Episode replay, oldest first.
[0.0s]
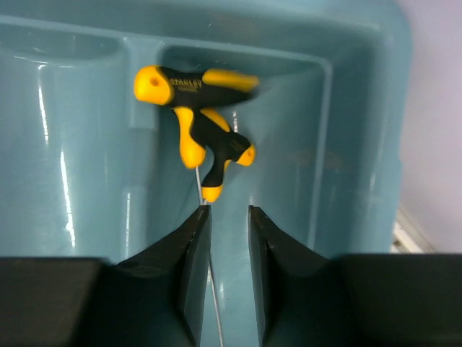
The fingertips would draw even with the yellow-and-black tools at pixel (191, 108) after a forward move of 5.3cm.
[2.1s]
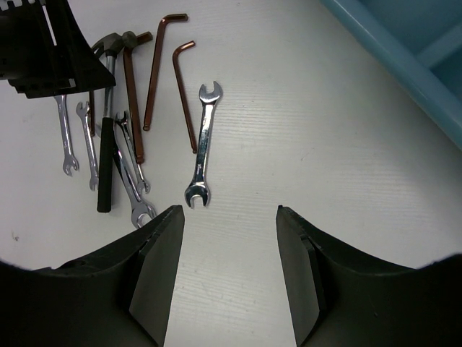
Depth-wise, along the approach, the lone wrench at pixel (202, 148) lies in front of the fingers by 16.9cm.
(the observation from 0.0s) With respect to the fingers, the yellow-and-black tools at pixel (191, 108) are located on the left.
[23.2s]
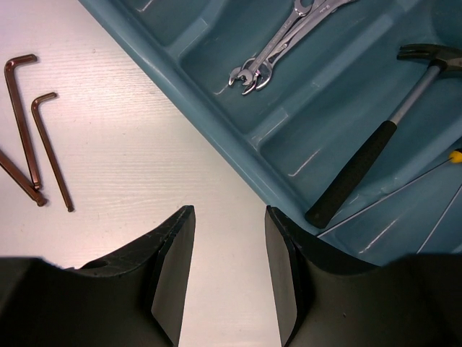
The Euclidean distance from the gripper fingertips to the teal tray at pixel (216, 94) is 21.5cm.
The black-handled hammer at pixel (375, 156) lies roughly 18.4cm from the fingertips.
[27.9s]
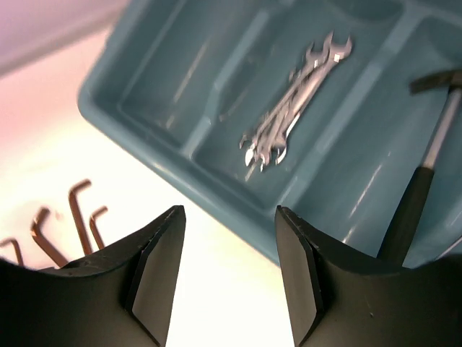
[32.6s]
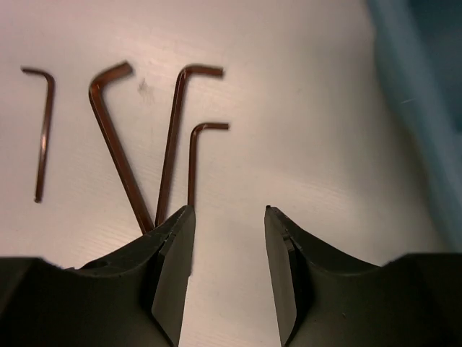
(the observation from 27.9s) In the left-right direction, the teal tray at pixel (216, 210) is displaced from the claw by 1.1cm left.
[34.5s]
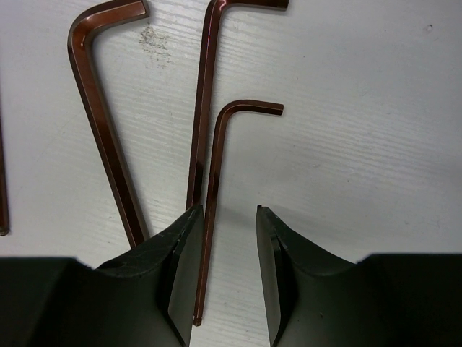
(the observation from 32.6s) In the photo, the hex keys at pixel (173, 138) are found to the left of the gripper.
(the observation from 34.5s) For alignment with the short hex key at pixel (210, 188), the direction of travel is left.
